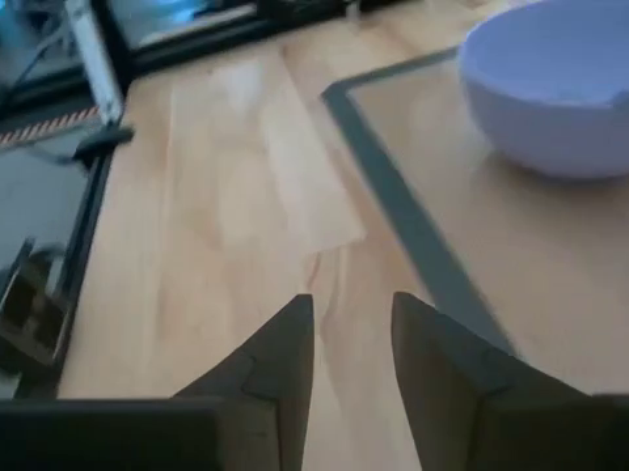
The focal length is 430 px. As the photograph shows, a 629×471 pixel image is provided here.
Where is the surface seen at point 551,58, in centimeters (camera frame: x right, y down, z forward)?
(16.7, -12.6, 29.9)

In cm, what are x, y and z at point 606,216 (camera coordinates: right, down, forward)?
(16.7, -1.1, 24.1)

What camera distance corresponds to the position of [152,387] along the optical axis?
0.742ft

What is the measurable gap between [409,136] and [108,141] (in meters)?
0.304

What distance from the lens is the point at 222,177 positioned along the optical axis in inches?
14.02

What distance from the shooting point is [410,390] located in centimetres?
9.0

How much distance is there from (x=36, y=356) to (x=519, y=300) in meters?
0.258

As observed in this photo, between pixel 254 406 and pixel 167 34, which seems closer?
pixel 254 406

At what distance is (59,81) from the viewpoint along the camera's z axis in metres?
0.553

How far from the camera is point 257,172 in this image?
0.351 m

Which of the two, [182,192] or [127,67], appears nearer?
[182,192]

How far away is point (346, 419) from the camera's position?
0.192m

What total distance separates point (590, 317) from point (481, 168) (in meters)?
0.128

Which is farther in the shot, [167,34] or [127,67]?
[167,34]

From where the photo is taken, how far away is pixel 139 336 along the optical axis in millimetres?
254

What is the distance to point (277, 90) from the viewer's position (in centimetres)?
45.1

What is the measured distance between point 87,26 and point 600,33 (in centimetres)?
51.2
